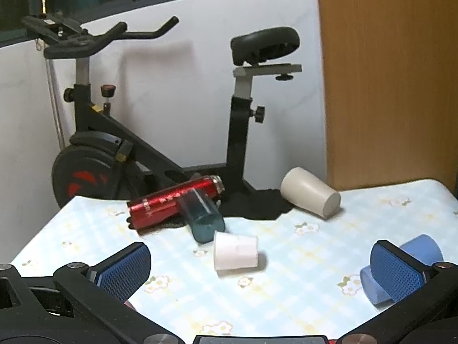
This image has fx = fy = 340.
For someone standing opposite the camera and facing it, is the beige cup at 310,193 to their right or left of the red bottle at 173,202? left
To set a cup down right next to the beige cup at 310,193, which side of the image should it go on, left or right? right
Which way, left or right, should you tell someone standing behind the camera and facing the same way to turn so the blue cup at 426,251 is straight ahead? right
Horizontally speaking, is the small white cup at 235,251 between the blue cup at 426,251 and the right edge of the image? no
